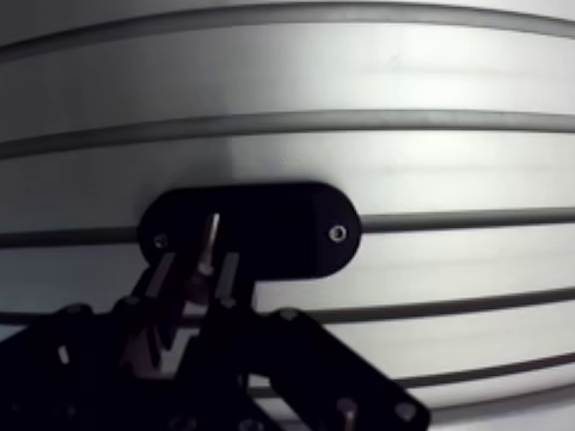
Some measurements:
Input: Guess how far pixel (337,262) is from the lens. Report lengths in cm.
Output: 21.0 cm
Input: What is the true 3D distance from pixel (98,149) to pixel (142,45) (cm)?
Output: 5.4 cm
Input: In this photo, does pixel (471,356) lie less than 60 cm from the point the shot was taken from? (Y/N)
Output: Y
Input: How far does pixel (142,45) lie from the point of view of this shot (cm)?
Output: 19.1 cm
Input: Estimate the distance from the camera to pixel (169,79). Report lengths in cm.
Output: 19.6 cm
Input: What's the distance from my viewpoint to pixel (136,139) (cm)?
Output: 20.9 cm
Input: Let me check the distance from pixel (104,143) to pixel (136,139). Report lengths in cm.
Output: 1.7 cm
